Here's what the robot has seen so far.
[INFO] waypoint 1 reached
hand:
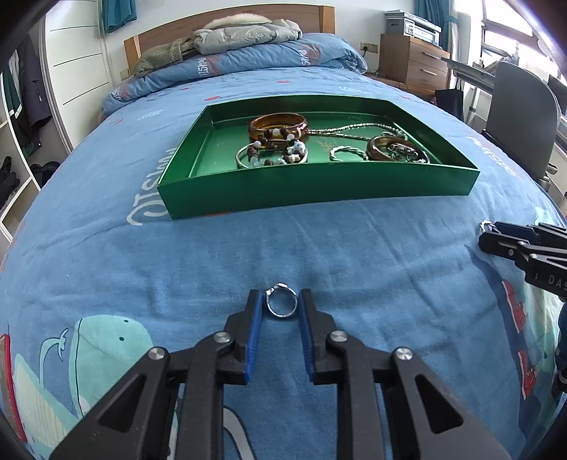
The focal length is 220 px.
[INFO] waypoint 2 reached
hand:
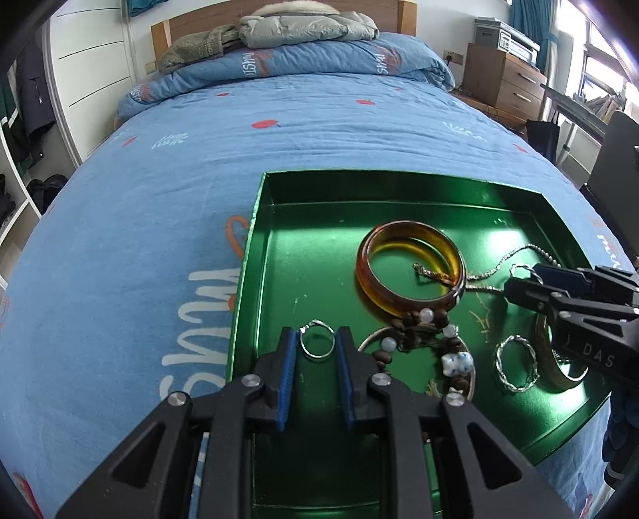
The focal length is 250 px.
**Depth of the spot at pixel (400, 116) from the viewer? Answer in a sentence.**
The z-distance from the camera to the spot at pixel (400, 116) is 38.2 cm.

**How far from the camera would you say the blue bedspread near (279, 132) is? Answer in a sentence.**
The camera sees the blue bedspread near (279, 132) at a depth of 31.2 cm.

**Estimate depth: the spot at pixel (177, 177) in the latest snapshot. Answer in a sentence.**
The spot at pixel (177, 177) in the latest snapshot is at a depth of 24.8 cm.

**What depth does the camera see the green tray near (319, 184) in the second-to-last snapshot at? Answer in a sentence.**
The depth of the green tray near (319, 184) in the second-to-last snapshot is 15.0 cm.

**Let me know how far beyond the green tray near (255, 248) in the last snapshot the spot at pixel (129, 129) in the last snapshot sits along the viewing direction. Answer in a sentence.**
Compared with the green tray near (255, 248) in the last snapshot, the spot at pixel (129, 129) in the last snapshot is farther from the lens by 35.4 cm.

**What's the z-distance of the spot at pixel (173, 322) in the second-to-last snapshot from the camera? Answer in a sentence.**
The depth at the spot at pixel (173, 322) in the second-to-last snapshot is 11.1 cm.

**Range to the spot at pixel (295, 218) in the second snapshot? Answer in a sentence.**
Judging by eye, the spot at pixel (295, 218) in the second snapshot is 19.0 cm from the camera.

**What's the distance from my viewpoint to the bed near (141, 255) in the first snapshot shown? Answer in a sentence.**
The depth of the bed near (141, 255) in the first snapshot shown is 14.0 cm.

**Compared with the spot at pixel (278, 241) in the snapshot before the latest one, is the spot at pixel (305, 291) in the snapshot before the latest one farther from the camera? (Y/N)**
N

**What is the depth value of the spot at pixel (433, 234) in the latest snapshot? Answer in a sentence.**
Along the camera's viewing axis, the spot at pixel (433, 234) in the latest snapshot is 15.9 cm out.

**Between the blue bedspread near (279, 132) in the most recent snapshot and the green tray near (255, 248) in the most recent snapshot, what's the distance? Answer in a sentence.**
The 3D distance between the blue bedspread near (279, 132) in the most recent snapshot and the green tray near (255, 248) in the most recent snapshot comes to 25.2 cm.

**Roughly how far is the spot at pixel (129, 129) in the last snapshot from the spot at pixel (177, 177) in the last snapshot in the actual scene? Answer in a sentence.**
Measured in 3D, the distance from the spot at pixel (129, 129) in the last snapshot to the spot at pixel (177, 177) in the last snapshot is 56.9 cm.

